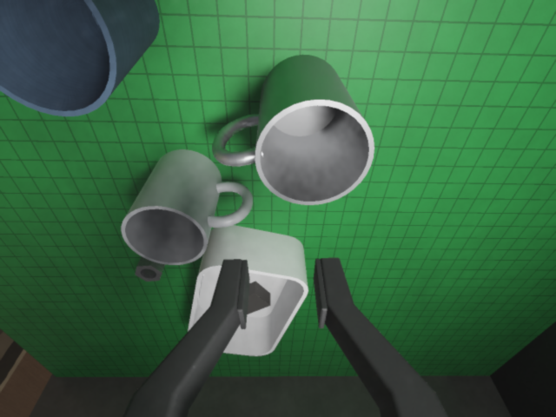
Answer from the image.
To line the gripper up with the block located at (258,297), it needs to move 28 millimeters to the left.
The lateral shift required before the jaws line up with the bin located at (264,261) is 16 millimeters to the left.
